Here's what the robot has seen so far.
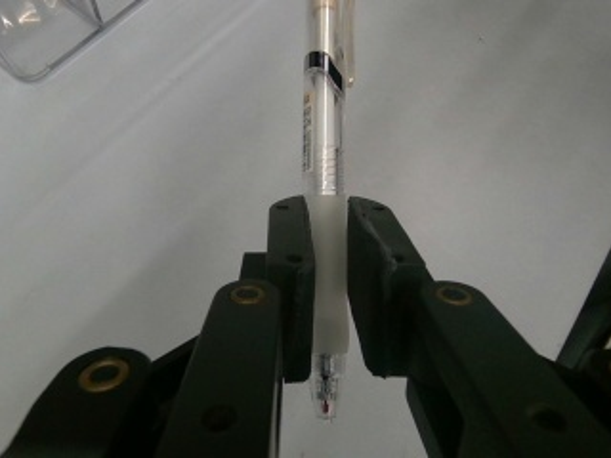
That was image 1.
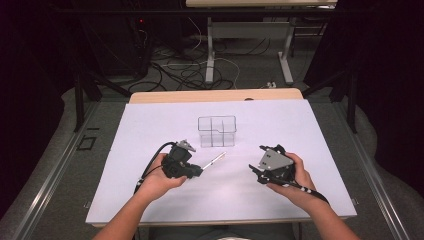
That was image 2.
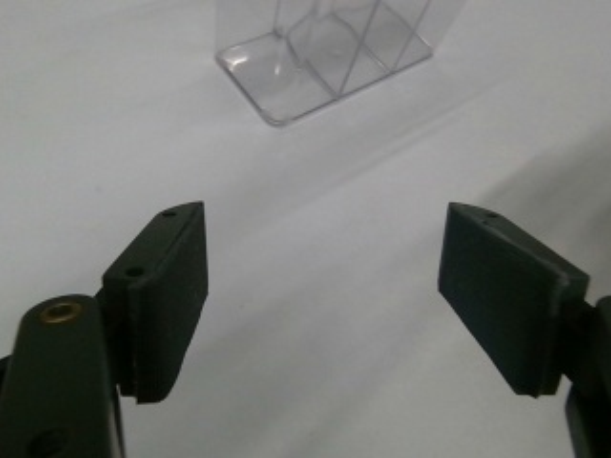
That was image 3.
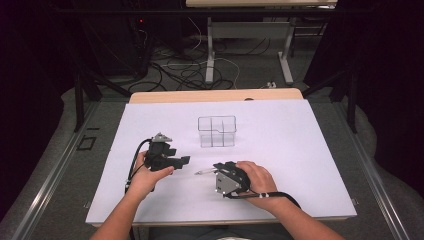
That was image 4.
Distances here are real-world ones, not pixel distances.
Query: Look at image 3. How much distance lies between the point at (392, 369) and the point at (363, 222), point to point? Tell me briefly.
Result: Somewhere around 0.067 m.
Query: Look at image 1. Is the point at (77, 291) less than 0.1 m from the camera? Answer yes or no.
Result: No.
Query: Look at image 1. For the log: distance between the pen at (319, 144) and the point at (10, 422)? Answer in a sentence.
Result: The distance is about 0.147 m.
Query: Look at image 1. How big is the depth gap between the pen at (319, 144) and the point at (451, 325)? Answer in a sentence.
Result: It's 0.033 m farther away.
